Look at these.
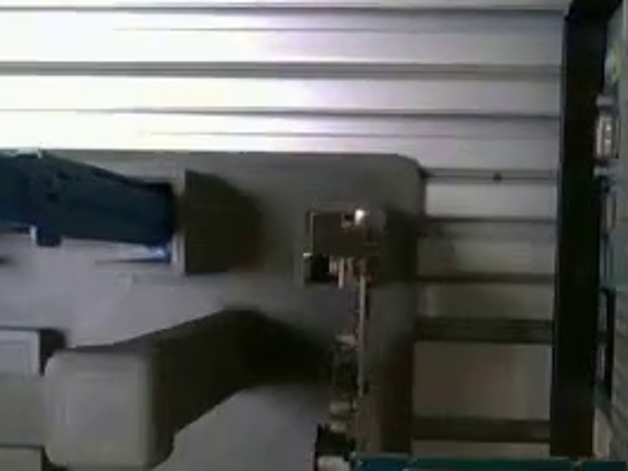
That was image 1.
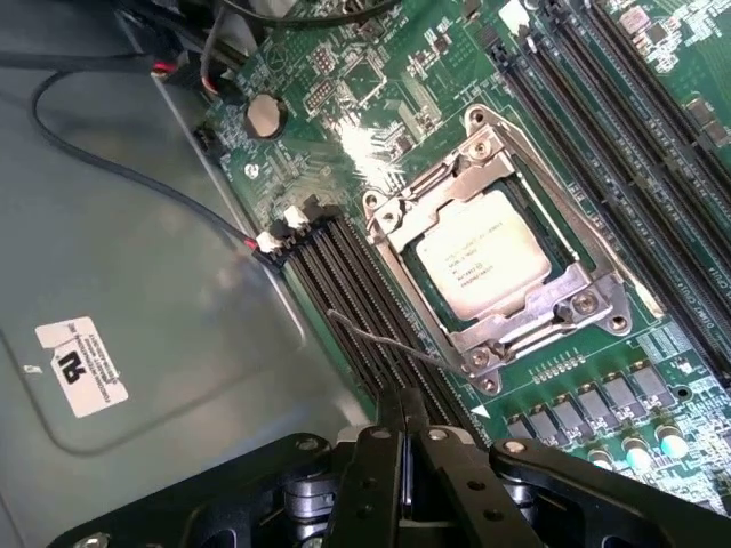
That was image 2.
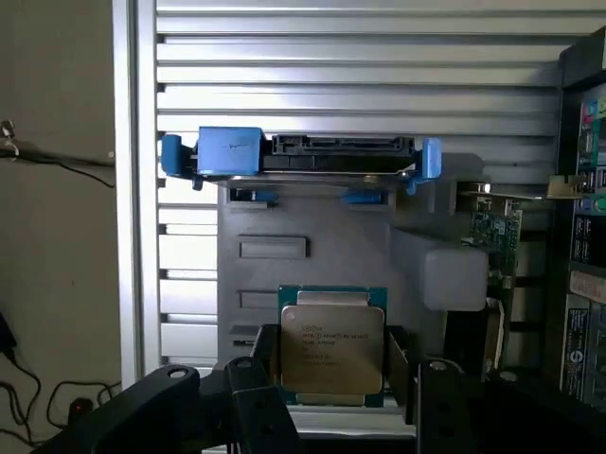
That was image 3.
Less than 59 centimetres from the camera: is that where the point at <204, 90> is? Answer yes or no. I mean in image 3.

yes

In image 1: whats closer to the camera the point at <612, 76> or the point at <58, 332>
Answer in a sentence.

In the depth comparison of the point at <612, 76> and the point at <58, 332>, the closer one is the point at <612, 76>.

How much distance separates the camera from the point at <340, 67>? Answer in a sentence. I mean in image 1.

The point at <340, 67> has a depth from the camera of 36.7 centimetres.

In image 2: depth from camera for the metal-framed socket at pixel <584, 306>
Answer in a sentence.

The metal-framed socket at pixel <584, 306> has a depth from the camera of 16.4 centimetres.

